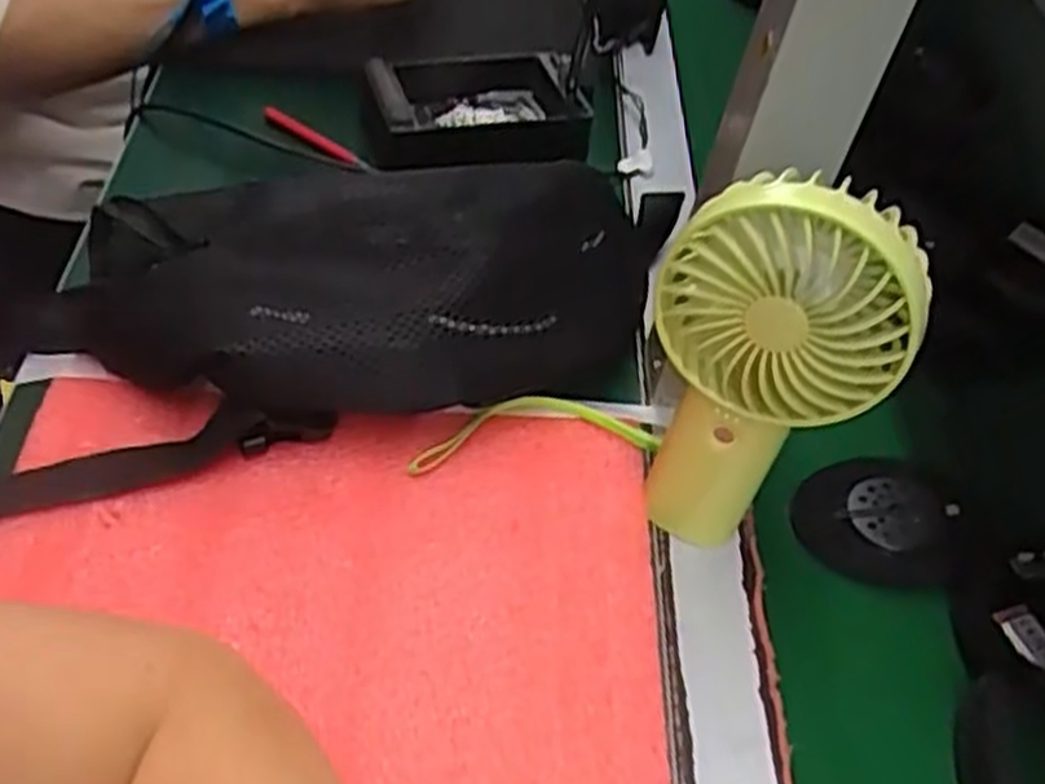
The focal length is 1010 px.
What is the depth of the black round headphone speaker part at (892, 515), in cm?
45.1
